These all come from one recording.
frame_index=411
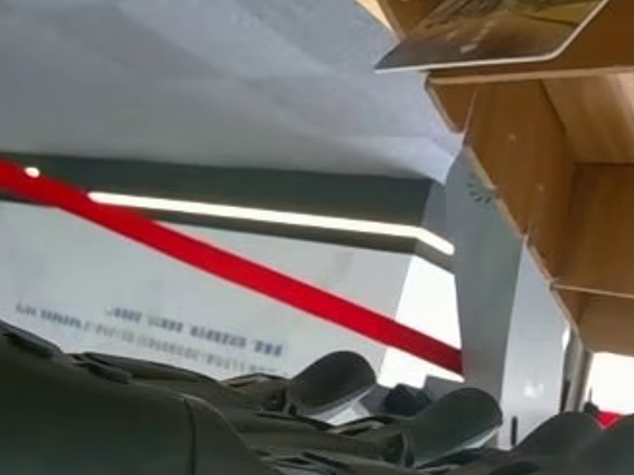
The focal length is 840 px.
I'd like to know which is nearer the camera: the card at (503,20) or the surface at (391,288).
card at (503,20)
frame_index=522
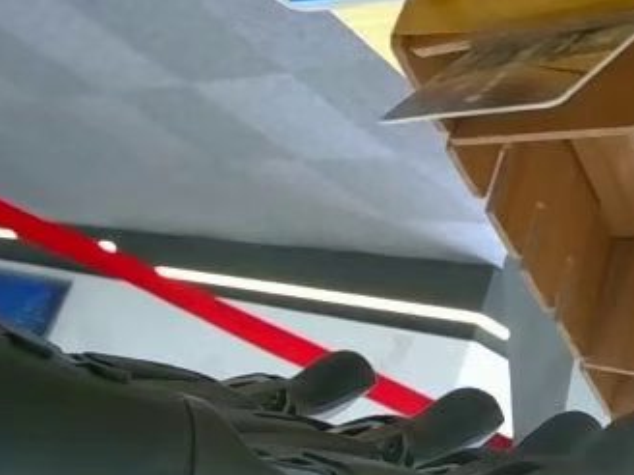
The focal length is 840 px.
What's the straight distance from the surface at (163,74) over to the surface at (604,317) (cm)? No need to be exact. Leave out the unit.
249
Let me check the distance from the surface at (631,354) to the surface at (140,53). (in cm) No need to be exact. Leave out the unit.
245
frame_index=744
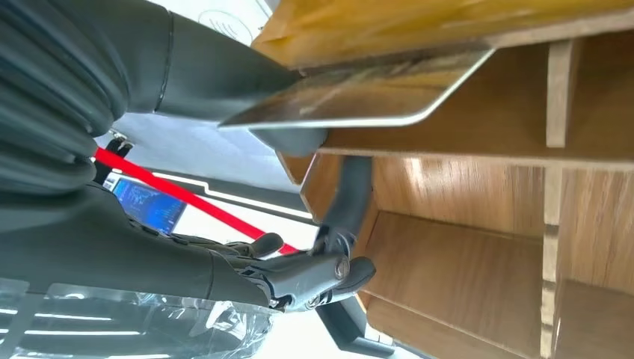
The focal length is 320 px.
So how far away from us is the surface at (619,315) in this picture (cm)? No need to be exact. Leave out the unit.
15
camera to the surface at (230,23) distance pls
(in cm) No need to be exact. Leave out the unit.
17
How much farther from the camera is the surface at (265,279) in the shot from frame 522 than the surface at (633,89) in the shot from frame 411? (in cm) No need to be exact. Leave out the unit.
374
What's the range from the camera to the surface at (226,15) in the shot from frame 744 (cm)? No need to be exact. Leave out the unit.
16
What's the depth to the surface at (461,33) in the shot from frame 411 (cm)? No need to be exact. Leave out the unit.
20
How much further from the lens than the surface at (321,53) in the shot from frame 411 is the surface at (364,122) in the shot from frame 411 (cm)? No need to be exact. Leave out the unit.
47
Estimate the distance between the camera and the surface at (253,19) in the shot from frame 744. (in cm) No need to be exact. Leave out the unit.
16
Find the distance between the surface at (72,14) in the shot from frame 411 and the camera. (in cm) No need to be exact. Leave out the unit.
276
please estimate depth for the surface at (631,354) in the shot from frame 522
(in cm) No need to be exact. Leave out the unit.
28
